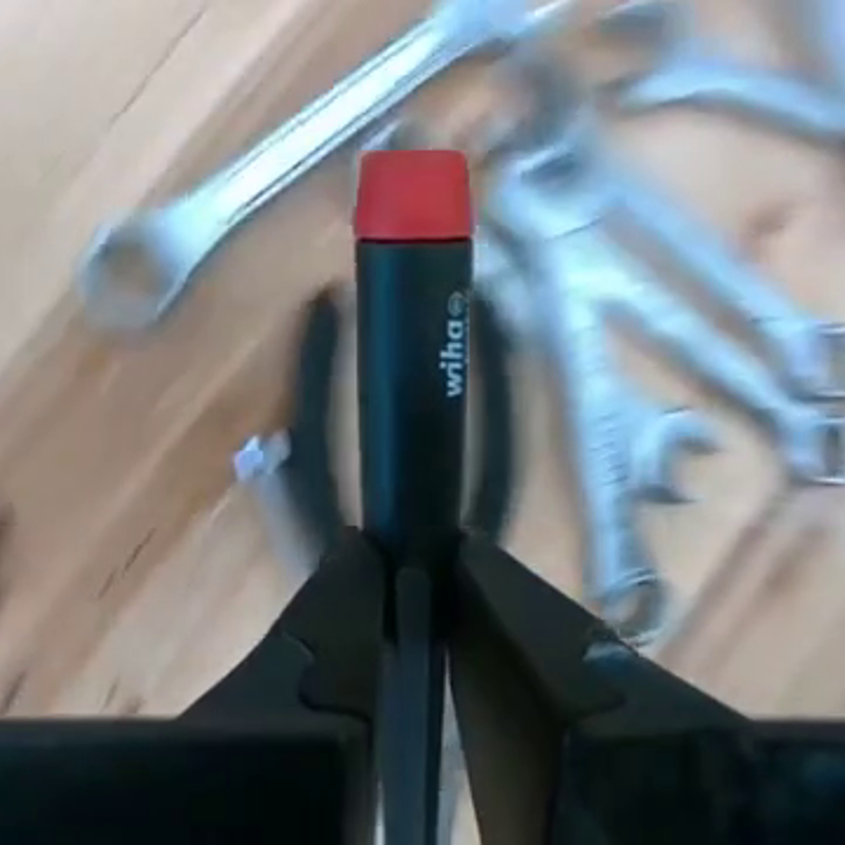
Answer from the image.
How much jaw opening does the red end cap require?
0.012 m
